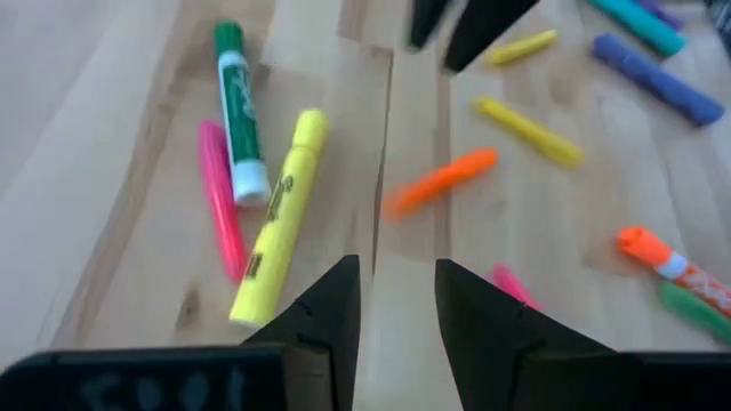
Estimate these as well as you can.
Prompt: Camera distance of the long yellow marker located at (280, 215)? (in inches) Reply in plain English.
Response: The depth is 7.0 in.

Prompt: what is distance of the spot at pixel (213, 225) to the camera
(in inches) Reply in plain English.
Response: The camera is 7.3 in from the spot at pixel (213, 225).

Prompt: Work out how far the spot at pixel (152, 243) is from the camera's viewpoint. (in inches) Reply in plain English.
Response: I'd estimate 6.8 in.

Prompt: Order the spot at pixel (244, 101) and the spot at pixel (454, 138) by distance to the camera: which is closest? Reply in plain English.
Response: the spot at pixel (244, 101)

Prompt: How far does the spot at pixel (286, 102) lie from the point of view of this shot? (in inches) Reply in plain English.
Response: Looks like 8.9 in.

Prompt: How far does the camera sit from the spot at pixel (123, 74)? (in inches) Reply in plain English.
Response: Its depth is about 8.2 in.

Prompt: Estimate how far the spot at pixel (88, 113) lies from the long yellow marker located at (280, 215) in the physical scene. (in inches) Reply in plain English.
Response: It's about 4.7 in.

